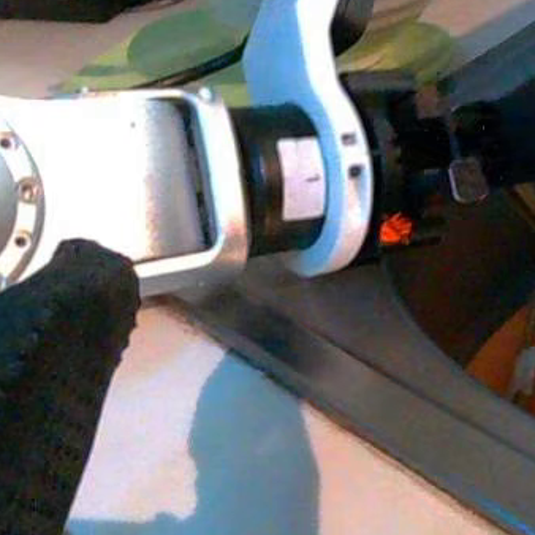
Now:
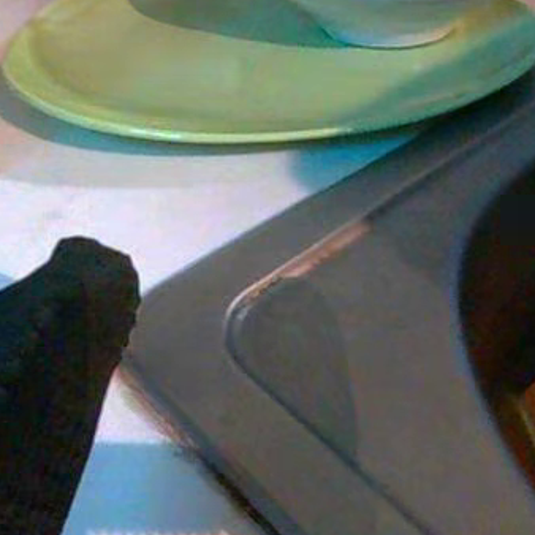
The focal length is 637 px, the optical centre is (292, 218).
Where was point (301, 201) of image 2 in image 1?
hidden
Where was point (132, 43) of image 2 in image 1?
hidden
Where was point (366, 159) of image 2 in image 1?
hidden
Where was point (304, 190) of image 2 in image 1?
hidden
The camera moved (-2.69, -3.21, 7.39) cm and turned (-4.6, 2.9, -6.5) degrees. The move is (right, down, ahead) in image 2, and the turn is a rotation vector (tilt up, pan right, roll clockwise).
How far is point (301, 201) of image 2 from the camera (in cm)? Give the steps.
In image 1: hidden, so can't triangulate
Estimated depth ~ 20.1 cm
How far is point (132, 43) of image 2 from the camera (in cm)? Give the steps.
In image 1: hidden, so can't triangulate
Estimated depth ~ 28.6 cm
